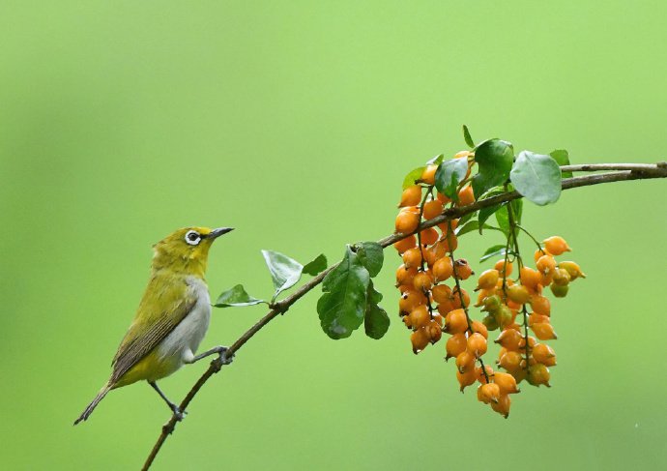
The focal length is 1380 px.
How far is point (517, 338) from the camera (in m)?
0.562
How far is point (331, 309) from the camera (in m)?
0.549
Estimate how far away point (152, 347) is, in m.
0.793
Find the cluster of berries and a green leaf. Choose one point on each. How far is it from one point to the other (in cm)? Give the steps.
Cluster of berries: at (493, 297), depth ≈ 55.4 cm
Green leaf: at (344, 297), depth ≈ 54.9 cm
Gap across the image ≈ 6.0 cm
Depth gap = 55.4 − 54.9 = 0.5 cm
Distance = √(gap across the image² + depth gap²) = √(6.0² + 0.5²) = 6.0 cm
